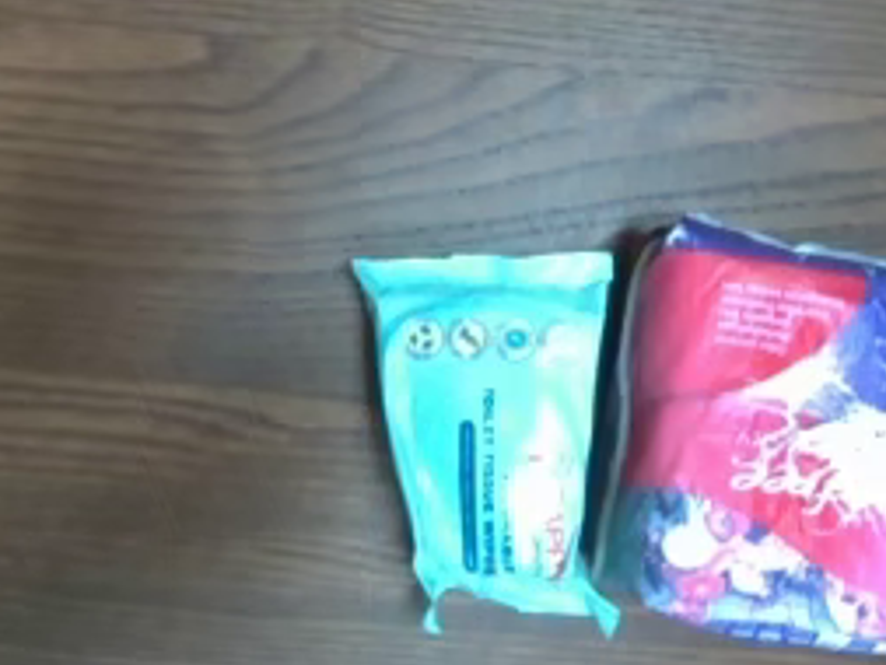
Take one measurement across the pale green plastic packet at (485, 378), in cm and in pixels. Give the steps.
Actual span ~ 11.4 cm
Opposite edges: (483, 255), (489, 598)
Span in pixels = sqrt((489 - 483)**2 + (598 - 255)**2) = 343 px
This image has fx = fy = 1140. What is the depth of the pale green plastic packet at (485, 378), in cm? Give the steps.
Distance from the camera = focal length * actual span / span in pixels = 1140 * 11.4 / 343 = 37.9 cm
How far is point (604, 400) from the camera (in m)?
0.39
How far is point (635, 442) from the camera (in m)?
0.36
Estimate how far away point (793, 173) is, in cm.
41.2
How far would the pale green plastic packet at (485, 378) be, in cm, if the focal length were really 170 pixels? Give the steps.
Distance from the camera = focal length * actual span / span in pixels = 170 * 11.4 / 343 = 5.7 cm
